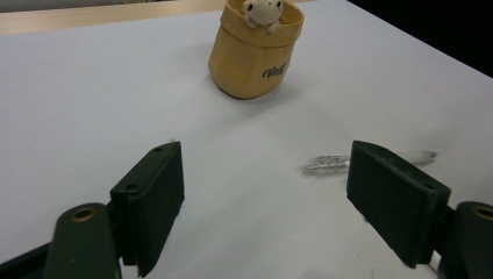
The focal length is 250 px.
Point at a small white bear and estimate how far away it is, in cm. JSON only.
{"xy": [259, 14], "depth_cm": 19.0}
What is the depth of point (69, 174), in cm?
17.1
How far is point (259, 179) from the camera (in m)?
0.20
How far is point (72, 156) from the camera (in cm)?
18.2
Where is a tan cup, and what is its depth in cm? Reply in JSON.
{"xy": [250, 55], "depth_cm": 22.3}
